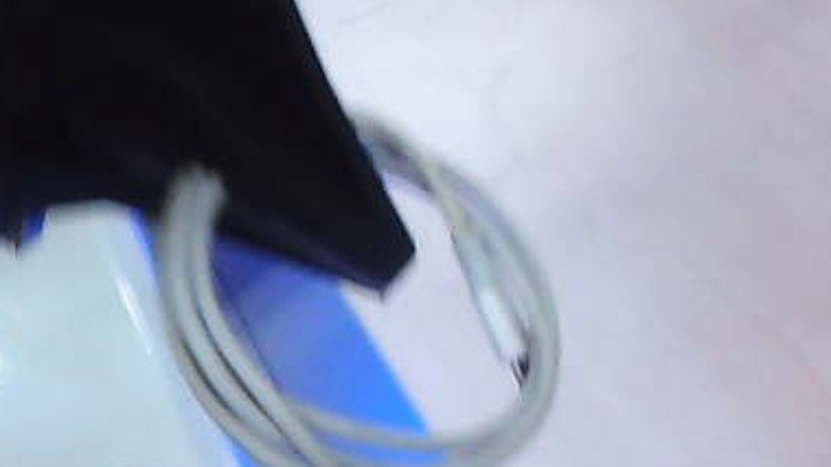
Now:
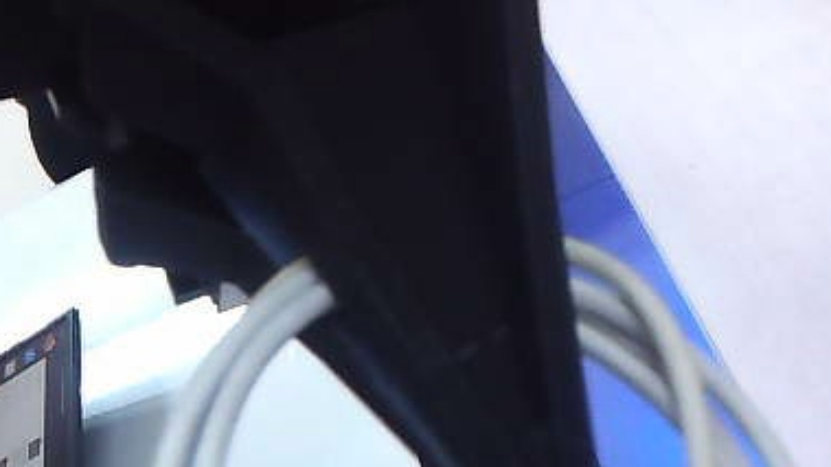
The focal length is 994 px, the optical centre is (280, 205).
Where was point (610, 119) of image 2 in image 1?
hidden
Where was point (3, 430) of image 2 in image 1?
out of view
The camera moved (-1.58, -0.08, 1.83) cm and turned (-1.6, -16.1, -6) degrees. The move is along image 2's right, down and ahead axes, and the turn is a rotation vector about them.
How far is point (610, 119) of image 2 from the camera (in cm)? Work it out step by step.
Match in image 1: hidden, so can't triangulate
Depth ≈ 45.7 cm
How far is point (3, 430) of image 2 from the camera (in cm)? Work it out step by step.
Match in image 1: out of view, so can't triangulate
Depth ≈ 47.5 cm
